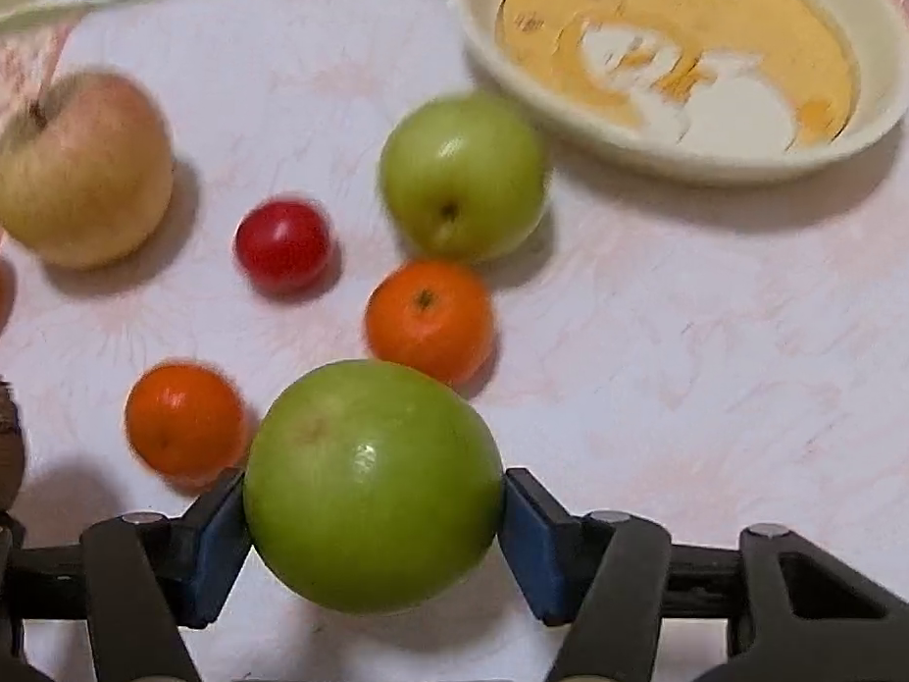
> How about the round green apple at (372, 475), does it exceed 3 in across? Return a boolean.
false
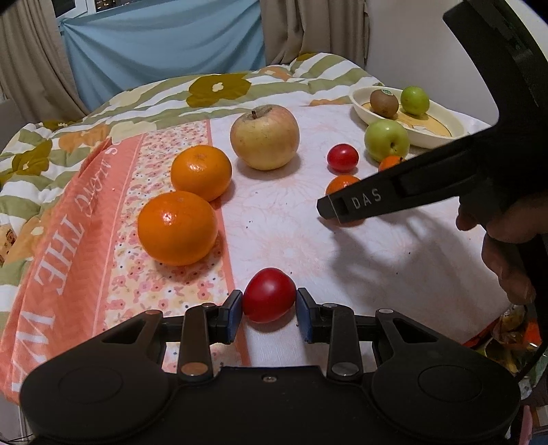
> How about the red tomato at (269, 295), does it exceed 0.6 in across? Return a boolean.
true
